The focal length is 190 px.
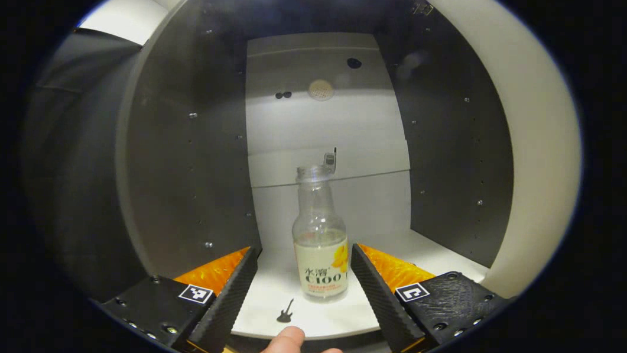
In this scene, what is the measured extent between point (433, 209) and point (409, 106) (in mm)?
246

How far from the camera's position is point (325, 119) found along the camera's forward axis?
39.1 centimetres

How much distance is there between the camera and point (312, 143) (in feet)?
1.283

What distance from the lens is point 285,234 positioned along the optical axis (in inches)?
15.51

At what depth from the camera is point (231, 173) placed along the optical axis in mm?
298

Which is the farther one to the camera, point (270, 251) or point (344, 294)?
point (270, 251)

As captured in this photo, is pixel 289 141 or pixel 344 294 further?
pixel 289 141

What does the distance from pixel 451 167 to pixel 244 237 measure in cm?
38.1

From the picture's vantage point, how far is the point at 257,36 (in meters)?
0.366

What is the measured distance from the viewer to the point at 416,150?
13.98 inches

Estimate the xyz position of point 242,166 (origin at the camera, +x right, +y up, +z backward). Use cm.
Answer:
(-13.9, 2.1, -35.2)

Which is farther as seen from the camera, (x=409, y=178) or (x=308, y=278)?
(x=409, y=178)

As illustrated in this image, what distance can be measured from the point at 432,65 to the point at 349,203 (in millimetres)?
353

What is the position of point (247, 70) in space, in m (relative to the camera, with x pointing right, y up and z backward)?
(-0.164, 0.300, -0.382)

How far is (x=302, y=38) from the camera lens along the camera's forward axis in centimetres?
38.0

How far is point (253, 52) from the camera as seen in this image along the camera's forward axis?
0.378 metres

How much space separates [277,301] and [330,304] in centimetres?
6.9
